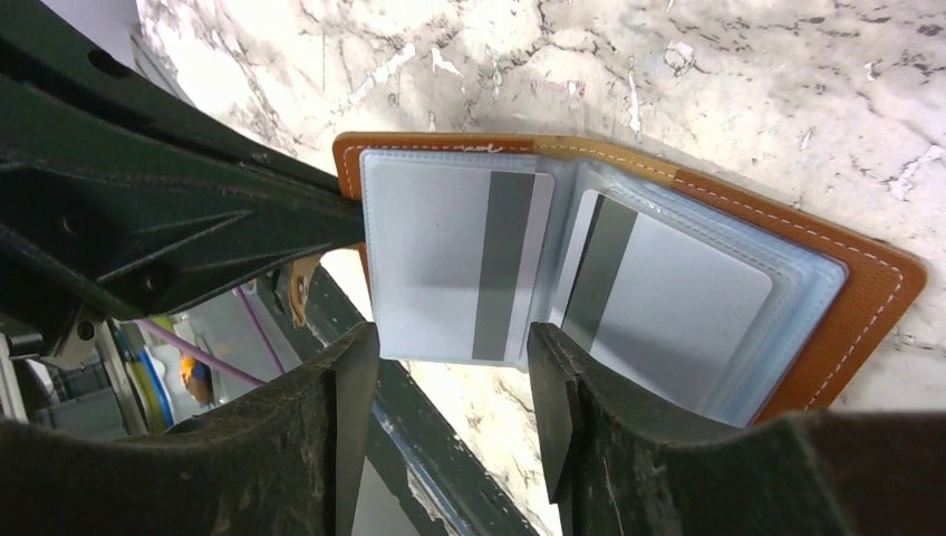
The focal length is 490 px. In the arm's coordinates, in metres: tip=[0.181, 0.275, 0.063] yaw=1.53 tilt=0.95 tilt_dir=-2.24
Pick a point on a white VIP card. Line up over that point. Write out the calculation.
White VIP card: at (658, 300)
Spot straight below the gripper: (508, 308)
Error right in the picture ≈ 0.045 m
Error up in the picture ≈ 0.015 m
Picture right, in the arm's axes = (cos(yaw), sin(yaw)) = (cos(1.53), sin(1.53)) = (0.041, 0.999)
Picture up, in the arm's axes = (-sin(yaw), cos(yaw)) = (-0.999, 0.041)
Move = error right × picture right + error up × picture up = 0.045 × (0.041, 0.999) + 0.015 × (-0.999, 0.041) = (-0.013, 0.046) m
New position = tip + move = (0.181, 0.275) + (-0.013, 0.046) = (0.168, 0.321) m
Distance to move = √((-0.013)² + 0.046²) = 0.048 m
Lined up to begin with (within 0.02 m)? 0.048 ≥ 0.02, so no
